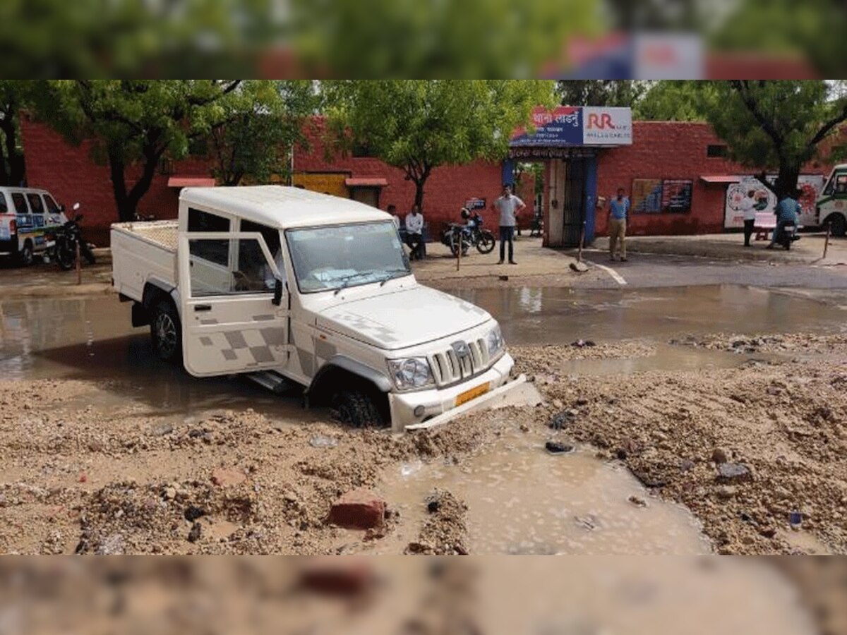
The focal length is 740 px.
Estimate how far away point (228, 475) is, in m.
5.129
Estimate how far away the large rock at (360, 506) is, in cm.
473.0
